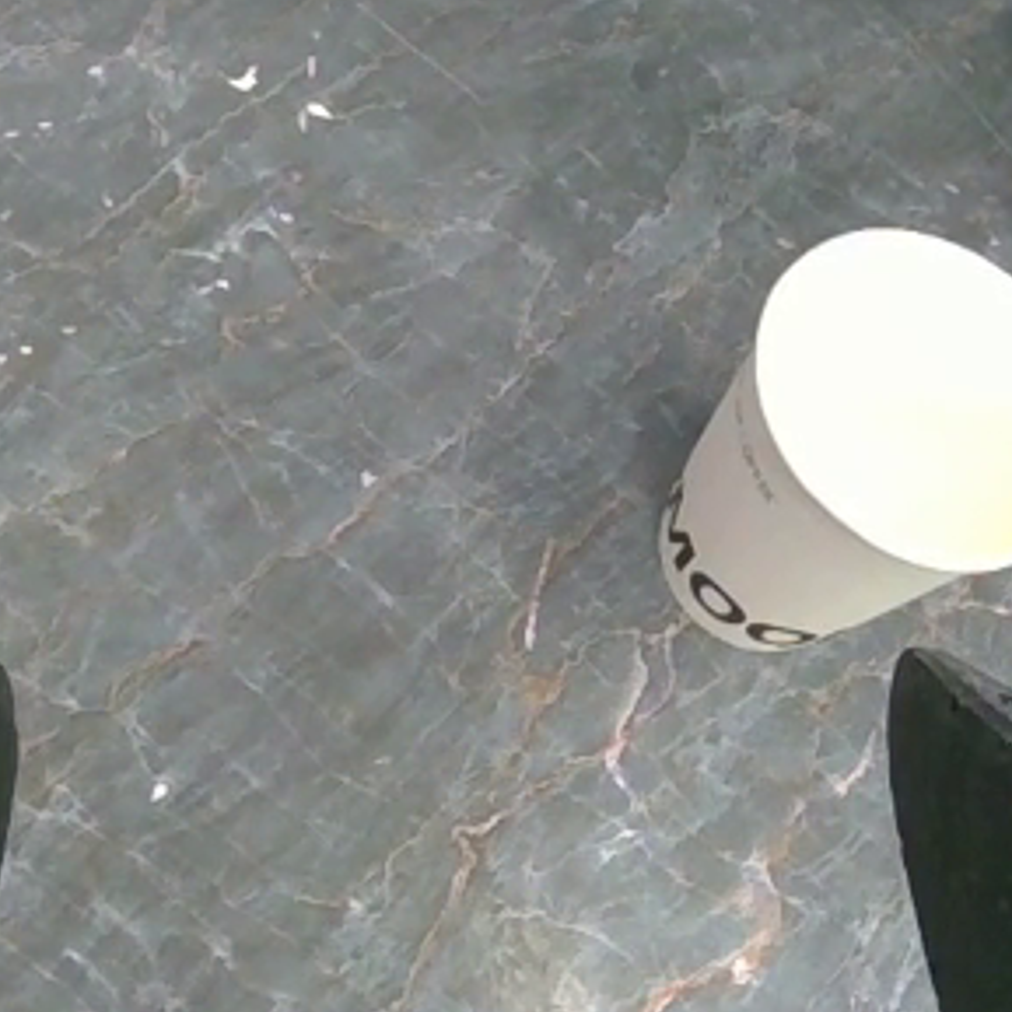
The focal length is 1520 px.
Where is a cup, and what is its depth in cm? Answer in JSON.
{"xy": [901, 446], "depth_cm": 35.0}
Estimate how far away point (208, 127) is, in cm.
47.3
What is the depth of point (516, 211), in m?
0.486
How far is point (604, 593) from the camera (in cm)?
44.1
